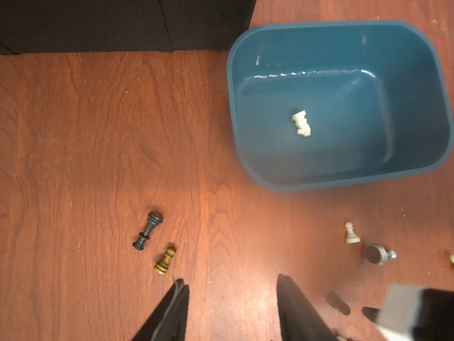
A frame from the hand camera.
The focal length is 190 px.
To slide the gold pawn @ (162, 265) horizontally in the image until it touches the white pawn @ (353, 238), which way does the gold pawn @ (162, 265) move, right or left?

right

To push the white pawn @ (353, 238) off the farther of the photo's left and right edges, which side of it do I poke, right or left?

right

